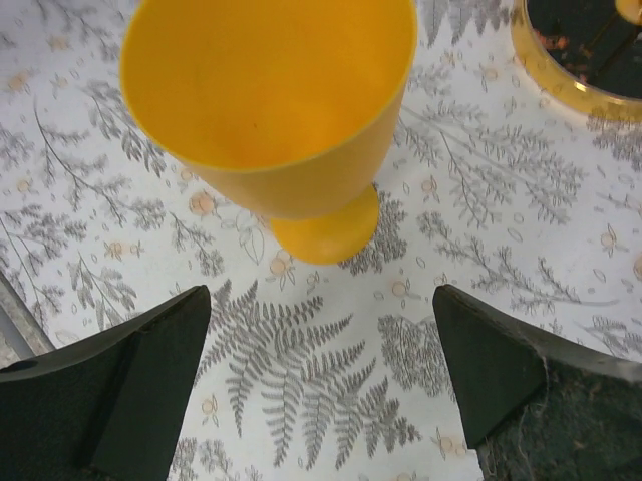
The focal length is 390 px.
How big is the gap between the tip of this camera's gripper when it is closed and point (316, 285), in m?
0.109

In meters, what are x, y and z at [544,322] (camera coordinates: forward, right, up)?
(0.240, 0.135, -0.048)

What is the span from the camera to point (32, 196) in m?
0.294

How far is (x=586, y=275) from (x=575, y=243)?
2.1cm

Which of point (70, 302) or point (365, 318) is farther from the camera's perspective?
point (70, 302)

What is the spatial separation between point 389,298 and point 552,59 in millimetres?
189

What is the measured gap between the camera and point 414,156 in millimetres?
271

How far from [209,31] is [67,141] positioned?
8.95 inches

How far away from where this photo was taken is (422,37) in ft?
0.952

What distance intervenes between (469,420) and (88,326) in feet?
0.839

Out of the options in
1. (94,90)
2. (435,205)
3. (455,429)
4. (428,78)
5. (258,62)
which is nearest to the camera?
(258,62)

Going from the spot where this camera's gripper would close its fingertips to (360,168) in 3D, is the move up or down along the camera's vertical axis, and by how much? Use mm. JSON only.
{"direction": "up", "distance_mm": 43}

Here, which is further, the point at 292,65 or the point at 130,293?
the point at 130,293

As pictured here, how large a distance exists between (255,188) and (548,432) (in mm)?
92

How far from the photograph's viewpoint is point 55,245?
0.283m

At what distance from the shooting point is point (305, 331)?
0.253m

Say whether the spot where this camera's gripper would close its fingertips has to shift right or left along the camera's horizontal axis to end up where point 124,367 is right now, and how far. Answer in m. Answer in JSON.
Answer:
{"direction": "left", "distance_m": 0.044}

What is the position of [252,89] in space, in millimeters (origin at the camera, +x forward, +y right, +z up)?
(165, -31, 66)

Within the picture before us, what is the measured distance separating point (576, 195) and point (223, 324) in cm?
24.6

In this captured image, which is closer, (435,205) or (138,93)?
(138,93)

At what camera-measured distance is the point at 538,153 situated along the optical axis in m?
0.263

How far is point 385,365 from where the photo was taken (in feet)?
0.799

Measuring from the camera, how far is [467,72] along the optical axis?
0.920 ft

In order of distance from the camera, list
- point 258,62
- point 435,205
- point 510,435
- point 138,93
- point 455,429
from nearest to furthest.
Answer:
point 510,435 < point 138,93 < point 258,62 < point 455,429 < point 435,205

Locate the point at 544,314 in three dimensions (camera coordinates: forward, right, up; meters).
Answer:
(0.241, 0.136, -0.043)

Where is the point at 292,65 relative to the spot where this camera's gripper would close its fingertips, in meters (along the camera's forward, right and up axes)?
(0.014, -0.013, 0.094)

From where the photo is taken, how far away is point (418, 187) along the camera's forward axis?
266mm
